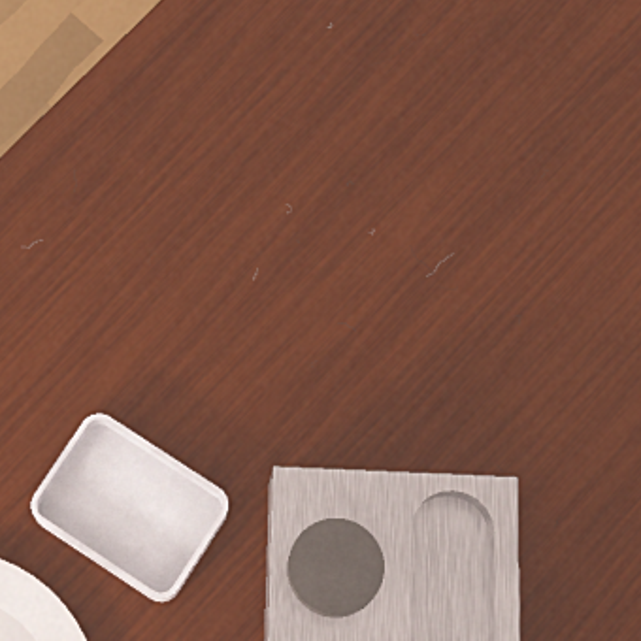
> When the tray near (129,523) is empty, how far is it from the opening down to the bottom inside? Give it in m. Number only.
0.015
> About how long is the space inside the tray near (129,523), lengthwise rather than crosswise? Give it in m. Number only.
0.080
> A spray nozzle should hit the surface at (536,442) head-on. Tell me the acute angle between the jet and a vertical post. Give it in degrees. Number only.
0
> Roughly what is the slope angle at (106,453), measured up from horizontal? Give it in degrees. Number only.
0
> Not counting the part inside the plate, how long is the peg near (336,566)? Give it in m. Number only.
0.014
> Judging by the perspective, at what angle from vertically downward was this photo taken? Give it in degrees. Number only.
14
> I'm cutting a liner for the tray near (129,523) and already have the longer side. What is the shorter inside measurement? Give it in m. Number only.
0.057
